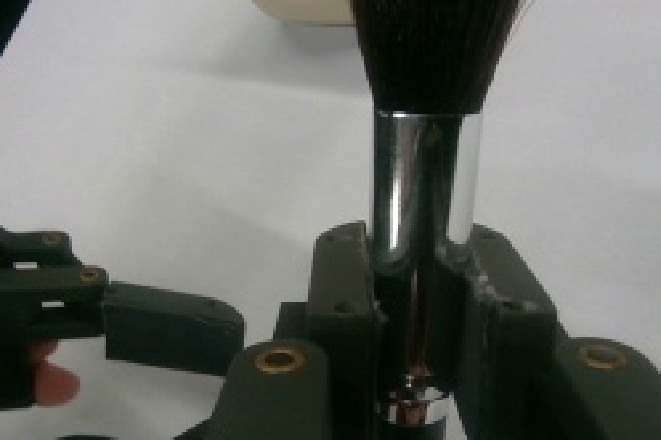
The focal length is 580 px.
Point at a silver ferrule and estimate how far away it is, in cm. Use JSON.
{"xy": [426, 144], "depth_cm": 8.3}
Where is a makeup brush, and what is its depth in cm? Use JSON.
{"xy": [434, 17], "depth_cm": 7.1}
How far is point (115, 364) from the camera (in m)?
0.25
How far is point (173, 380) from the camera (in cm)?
23.0
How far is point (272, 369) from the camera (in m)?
0.07
